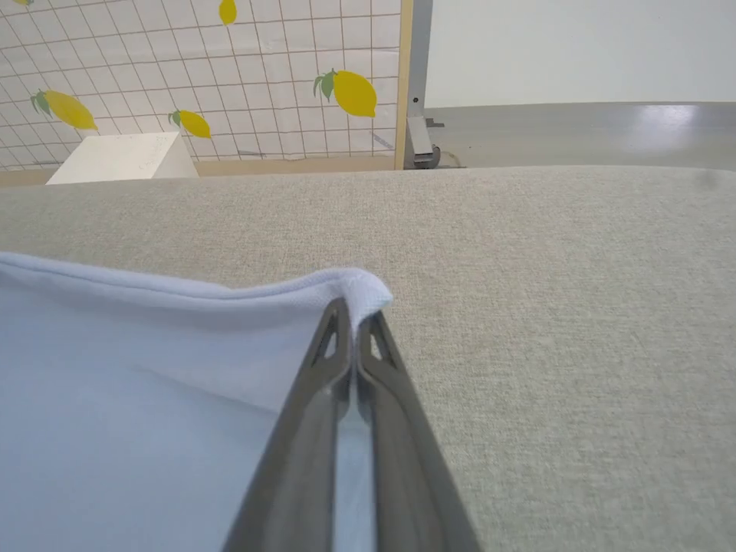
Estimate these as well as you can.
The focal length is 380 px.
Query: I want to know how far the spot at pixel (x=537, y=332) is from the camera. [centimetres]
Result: around 19.7 cm
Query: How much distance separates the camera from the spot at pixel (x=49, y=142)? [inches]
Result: around 30.6 in
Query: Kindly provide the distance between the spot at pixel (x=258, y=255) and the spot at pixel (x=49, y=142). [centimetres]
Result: around 88.9 cm
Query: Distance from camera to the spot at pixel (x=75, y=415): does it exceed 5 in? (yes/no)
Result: yes
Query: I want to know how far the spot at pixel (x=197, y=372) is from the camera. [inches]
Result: around 6.4 in
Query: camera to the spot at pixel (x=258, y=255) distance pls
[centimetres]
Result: around 23.4 cm
